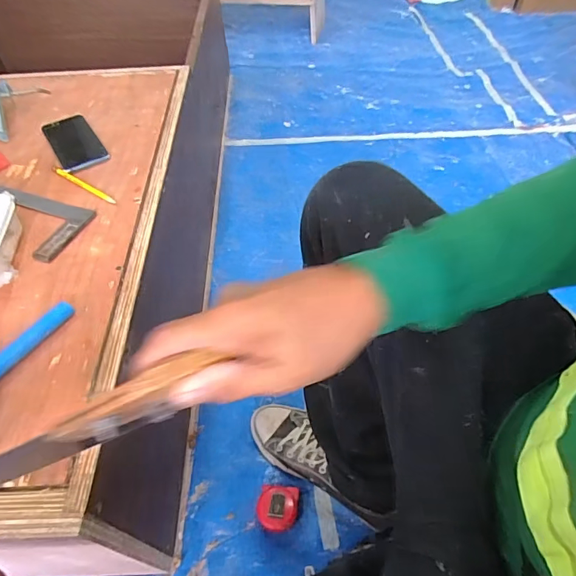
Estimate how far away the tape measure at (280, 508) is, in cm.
67.2
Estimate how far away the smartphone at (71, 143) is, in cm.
74.6
